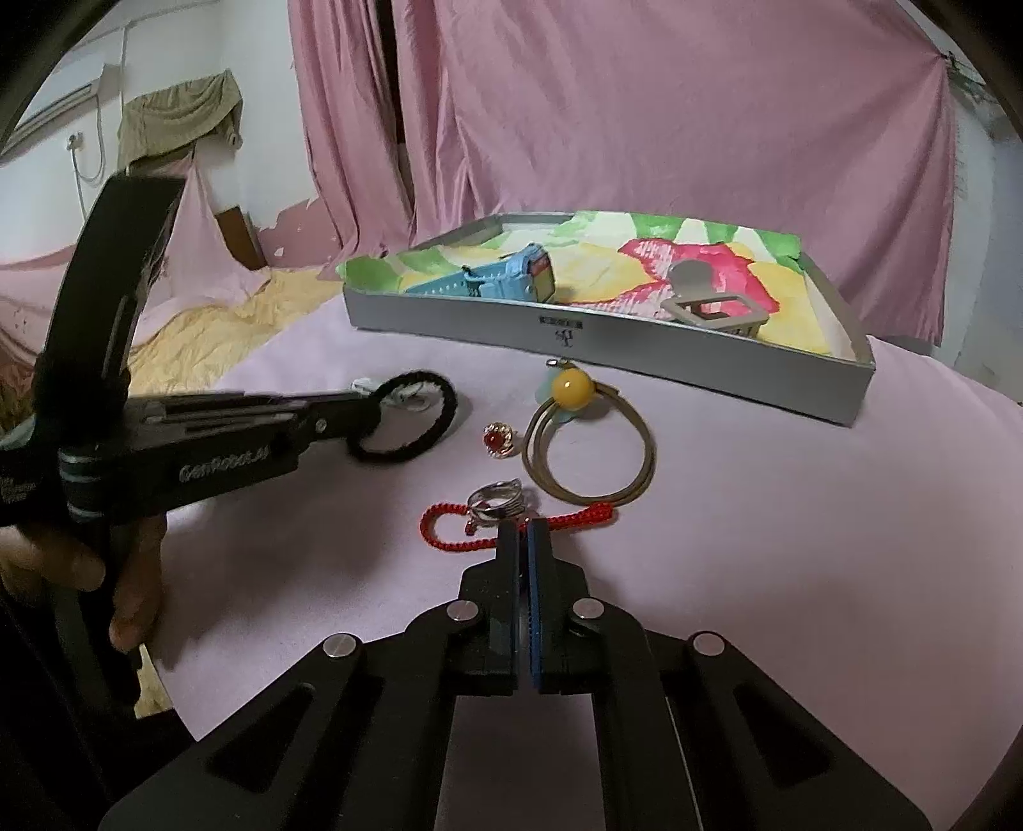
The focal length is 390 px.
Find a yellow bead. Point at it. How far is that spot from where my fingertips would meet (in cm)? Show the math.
Where the fingertips would meet: at (517, 539), depth ≈ 12.9 cm
Yellow bead: at (573, 390), depth ≈ 16.1 cm
Forward = object depth - fingertip depth = 16.1 - 12.9 = 3.2 cm
Right of the fingertips ≈ 2.4 cm
Down from the fingertips ≈ -5.3 cm
Total distance = √(forward² + right² + down²) = √(3.2² + 2.4² + (-5.3)²) = 6.6 cm
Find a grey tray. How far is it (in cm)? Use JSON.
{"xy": [825, 388], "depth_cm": 14.1}
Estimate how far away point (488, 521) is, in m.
0.136
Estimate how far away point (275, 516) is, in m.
0.147
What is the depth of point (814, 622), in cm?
8.8
